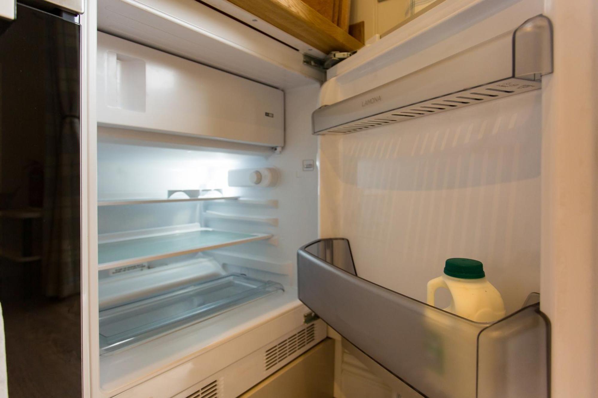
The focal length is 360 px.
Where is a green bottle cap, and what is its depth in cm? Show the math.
Pixel: (464, 268)
Edge pixels: (444, 266), (483, 270)
Size in the image = √((483 - 444)² + (270 - 266)²) = 39 px
Physical size ≈ 4.4 cm
Depth = focal length × physical size / size in the image = 360 × 4.4 / 39 = 40.6 cm
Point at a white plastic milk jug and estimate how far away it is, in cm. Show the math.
Pixel: (468, 291)
Edge pixels: (444, 272), (501, 317)
Size in the image = √((501 - 444)² + (317 - 272)²) = 73 px
Physical size ≈ 8.0 cm
Depth = focal length × physical size / size in the image = 360 × 8.0 / 73 = 39.5 cm
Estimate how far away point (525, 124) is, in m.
0.399
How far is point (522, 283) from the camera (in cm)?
40.6
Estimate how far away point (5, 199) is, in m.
0.365
